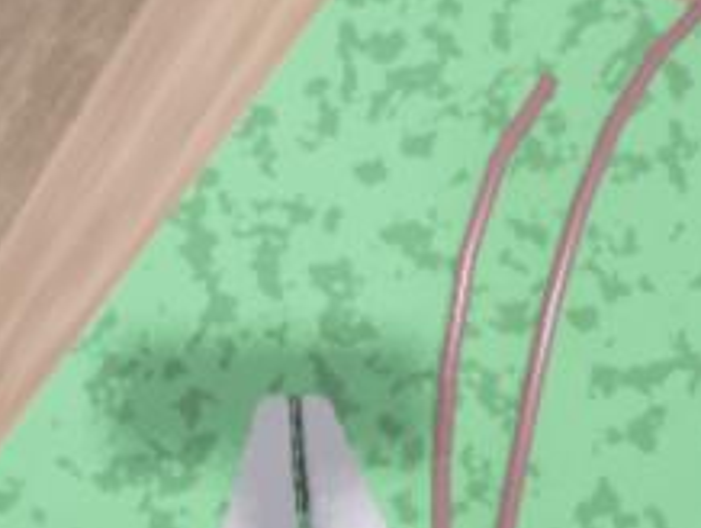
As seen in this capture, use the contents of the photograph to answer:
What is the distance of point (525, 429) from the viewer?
231mm

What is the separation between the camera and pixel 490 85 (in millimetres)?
237

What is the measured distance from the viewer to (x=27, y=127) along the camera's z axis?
3.189 feet

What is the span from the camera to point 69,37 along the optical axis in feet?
3.224

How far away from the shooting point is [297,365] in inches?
8.93

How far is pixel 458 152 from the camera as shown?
0.235m

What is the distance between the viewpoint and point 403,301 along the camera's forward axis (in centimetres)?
23.2

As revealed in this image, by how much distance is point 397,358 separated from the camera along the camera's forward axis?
231 mm

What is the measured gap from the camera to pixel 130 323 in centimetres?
22.0
